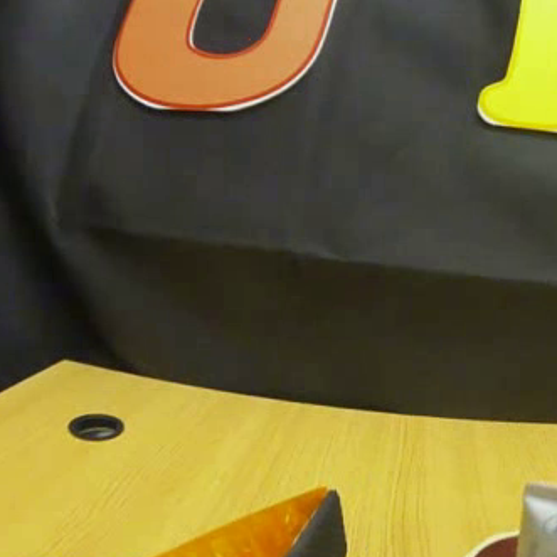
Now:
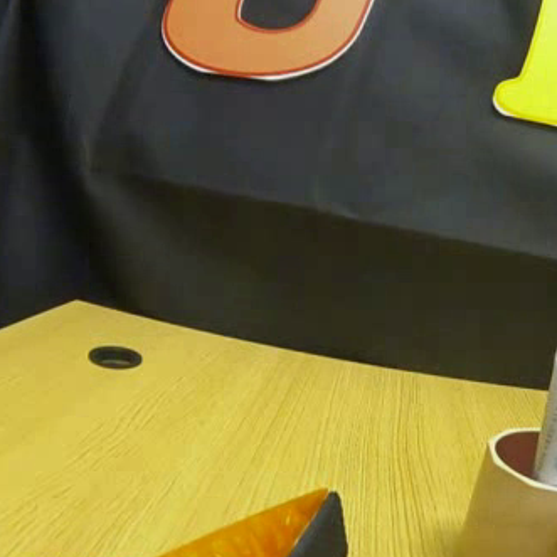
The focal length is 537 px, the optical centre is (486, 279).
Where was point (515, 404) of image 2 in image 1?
[531, 449]
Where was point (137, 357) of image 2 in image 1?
[119, 425]
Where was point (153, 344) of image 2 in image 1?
[137, 409]
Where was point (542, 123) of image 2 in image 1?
[536, 130]
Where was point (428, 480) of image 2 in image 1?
[424, 551]
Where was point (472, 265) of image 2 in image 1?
[471, 297]
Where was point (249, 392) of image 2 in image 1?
[235, 461]
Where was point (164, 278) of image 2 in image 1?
[148, 333]
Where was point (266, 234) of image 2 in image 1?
[245, 280]
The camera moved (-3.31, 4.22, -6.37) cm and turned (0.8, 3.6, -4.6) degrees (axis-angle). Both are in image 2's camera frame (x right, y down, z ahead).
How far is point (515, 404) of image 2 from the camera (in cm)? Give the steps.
Same point in image 1: (531, 449)
Lens distortion: too large to triangulate
Estimated depth ≈ 56.8 cm
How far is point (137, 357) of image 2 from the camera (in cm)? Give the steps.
Same point in image 1: (119, 425)
Lens distortion: too large to triangulate
Estimated depth ≈ 42.0 cm
